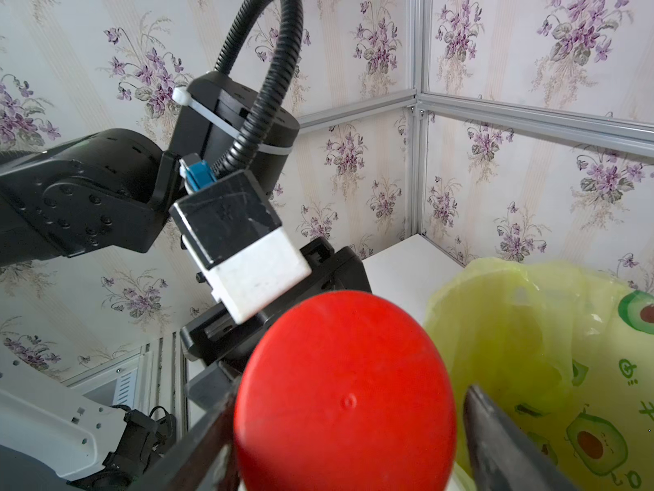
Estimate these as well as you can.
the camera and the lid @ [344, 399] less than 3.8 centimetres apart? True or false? False.
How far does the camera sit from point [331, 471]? 7.0 centimetres.
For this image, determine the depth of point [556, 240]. 51.1 centimetres.
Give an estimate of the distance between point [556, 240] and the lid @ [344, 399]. 63.4 centimetres.
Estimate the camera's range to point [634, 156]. 37.7 centimetres.
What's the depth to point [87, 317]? 64.1 centimetres.
